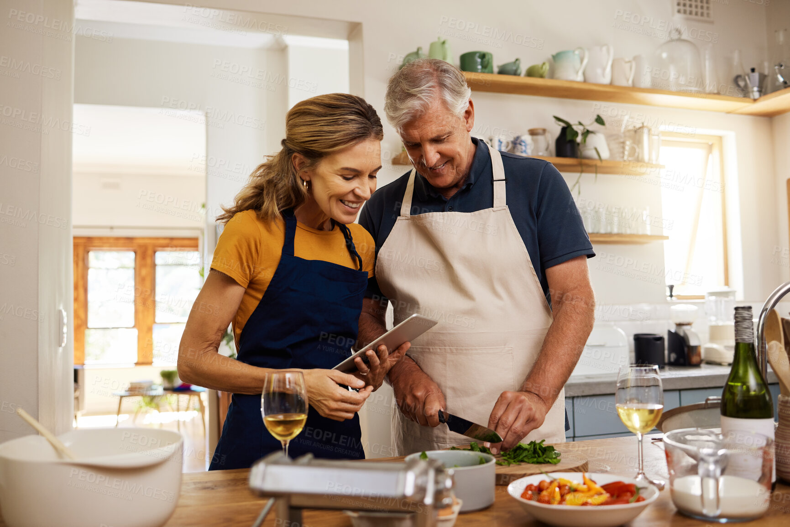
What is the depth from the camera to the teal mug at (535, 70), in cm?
350.2
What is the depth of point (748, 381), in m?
1.15
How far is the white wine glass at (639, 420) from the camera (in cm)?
115.2
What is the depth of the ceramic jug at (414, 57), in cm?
329.7
